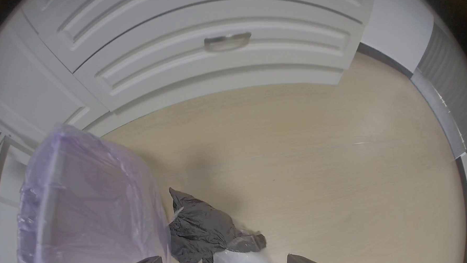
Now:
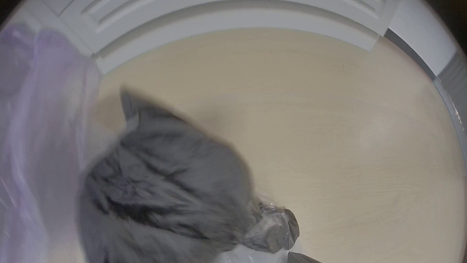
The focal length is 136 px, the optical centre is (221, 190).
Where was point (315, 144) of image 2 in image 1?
[276, 195]
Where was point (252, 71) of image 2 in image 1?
[235, 142]
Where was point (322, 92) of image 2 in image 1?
[284, 152]
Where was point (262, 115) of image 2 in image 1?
[241, 180]
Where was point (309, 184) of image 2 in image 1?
[272, 221]
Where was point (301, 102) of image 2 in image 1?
[268, 165]
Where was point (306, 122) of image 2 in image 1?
[270, 180]
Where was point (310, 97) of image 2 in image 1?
[274, 159]
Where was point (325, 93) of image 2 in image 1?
[287, 152]
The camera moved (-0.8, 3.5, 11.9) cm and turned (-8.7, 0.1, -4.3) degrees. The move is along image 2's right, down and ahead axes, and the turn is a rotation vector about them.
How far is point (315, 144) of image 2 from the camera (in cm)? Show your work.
Match in image 1: (276, 195)
Lens distortion: too large to triangulate
Depth ≈ 14.6 cm
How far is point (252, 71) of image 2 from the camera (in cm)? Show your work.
Match in image 1: (235, 142)
Lens distortion: too large to triangulate
Depth ≈ 17.4 cm
